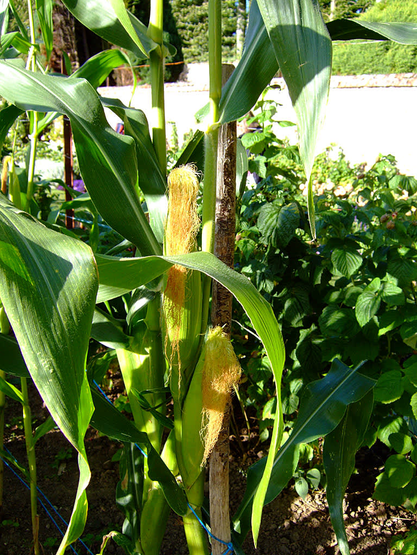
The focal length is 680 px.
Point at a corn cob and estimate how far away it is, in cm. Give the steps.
Pixel: (181, 277)
Edges: (179, 401), (183, 167)
Size in pixels = sqrt((183 - 179)^2 + (401 - 167)^2) = 234 px
Physical size ≈ 29.2 cm
Distance = focal length * physical size / size in pixels = 680 * 29.2 / 234 = 84.9 cm
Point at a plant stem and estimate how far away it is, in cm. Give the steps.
Pixel: (31, 159)
Edges: (27, 211), (35, 111)
Size in pixels = sqrt((35 - 27)^2 + (211 - 111)^2) = 100 px
Physical size ≈ 16.2 cm
Distance = focal length * physical size / size in pixels = 680 * 16.2 / 100 = 110.2 cm
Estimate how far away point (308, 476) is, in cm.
131.6
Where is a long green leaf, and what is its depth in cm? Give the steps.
Pixel: (305, 429)
Edges: (235, 529), (353, 369)
Size in pixels = sqrt((353 - 235)^2 + (529 - 369)^2) = 199 px
Physical size ≈ 29.6 cm
Distance = focal length * physical size / size in pixels = 680 * 29.6 / 199 = 101.1 cm
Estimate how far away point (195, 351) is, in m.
0.878
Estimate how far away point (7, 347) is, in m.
0.950
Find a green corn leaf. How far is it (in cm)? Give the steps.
Pixel: (241, 292)
Edges: (99, 256), (281, 410)
Size in pixels = sqrt((281 - 99)^2 + (410 - 256)^2) = 238 px
Physical size ≈ 25.4 cm
Distance = focal length * physical size / size in pixels = 680 * 25.4 / 238 = 72.6 cm
